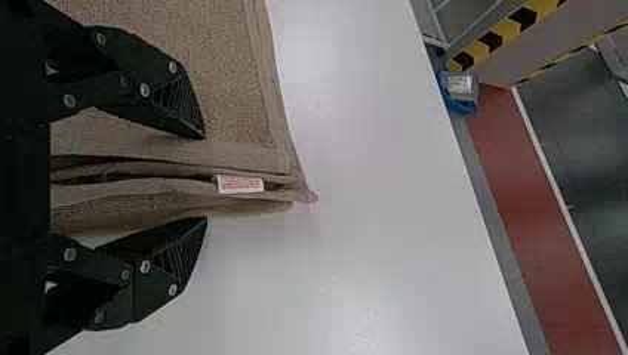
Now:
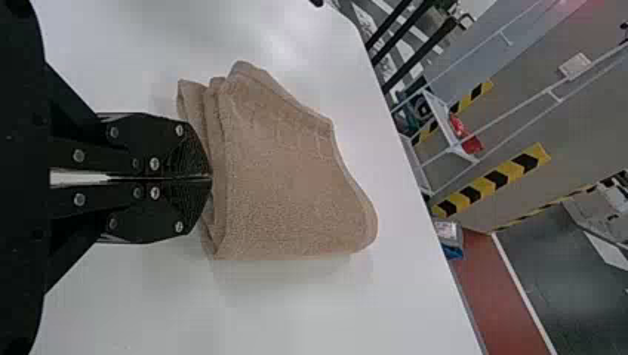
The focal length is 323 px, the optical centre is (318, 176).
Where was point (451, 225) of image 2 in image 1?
[466, 79]
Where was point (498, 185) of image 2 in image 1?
[524, 26]
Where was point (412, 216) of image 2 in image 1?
[391, 15]
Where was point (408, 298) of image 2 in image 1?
[375, 95]
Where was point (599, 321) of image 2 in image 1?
[611, 169]
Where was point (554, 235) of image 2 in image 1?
[583, 88]
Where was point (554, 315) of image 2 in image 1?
[566, 165]
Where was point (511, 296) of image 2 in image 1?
[524, 149]
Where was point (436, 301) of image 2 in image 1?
[411, 101]
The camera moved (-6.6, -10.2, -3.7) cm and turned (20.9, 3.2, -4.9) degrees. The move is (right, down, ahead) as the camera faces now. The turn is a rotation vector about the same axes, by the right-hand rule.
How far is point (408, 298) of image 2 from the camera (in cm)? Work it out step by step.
Same point in image 1: (375, 95)
Lens distortion: small
With the camera's turn undone = (375, 95) rotated by (-20.9, -3.2, 4.9) degrees = (357, 219)
Parallax in y = 219 - 298 = -79 px
Pixels from centre = 219 - 176 = 43 px
Depth = (focal length * move down - pixels from centre * move ahead) / parallax = (323 * (-10.2) - 43 * (-3.7)) / (-79) = (-3294.6 - (-159.1)) / (-79) = -3135.5 / (-79) = 39.7 cm
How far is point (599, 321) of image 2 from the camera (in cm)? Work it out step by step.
Same point in image 1: (611, 169)
Lens distortion: small
With the camera's turn undone = (611, 169) rotated by (-20.9, -3.2, 4.9) degrees = (594, 314)
Parallax in y = 314 - 321 = -7 px, too small to triangulate
Estimated depth: about 329.7 cm
